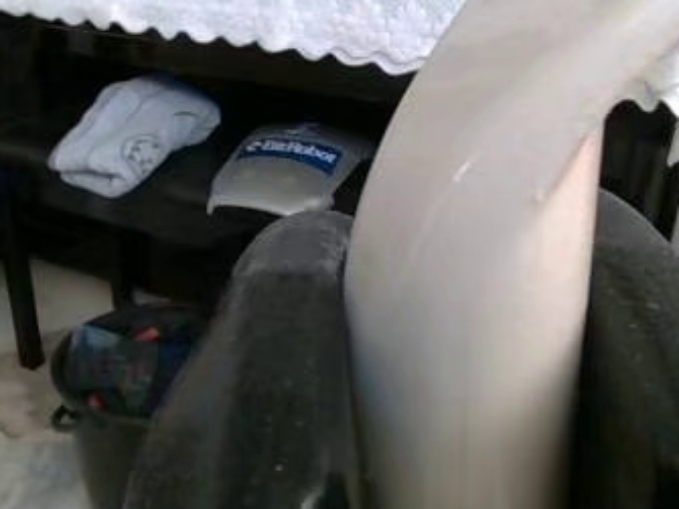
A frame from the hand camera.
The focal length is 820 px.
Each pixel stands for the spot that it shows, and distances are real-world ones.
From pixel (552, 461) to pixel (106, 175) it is 108.3 cm.
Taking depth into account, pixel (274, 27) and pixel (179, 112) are 24.0 cm apart.
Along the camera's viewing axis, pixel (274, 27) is 100.7 cm out.
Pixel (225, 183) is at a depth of 104.2 cm.
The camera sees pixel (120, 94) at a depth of 118.5 cm.
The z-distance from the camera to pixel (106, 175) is 109.2 cm.
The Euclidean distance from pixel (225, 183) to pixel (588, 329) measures 99.4 cm.
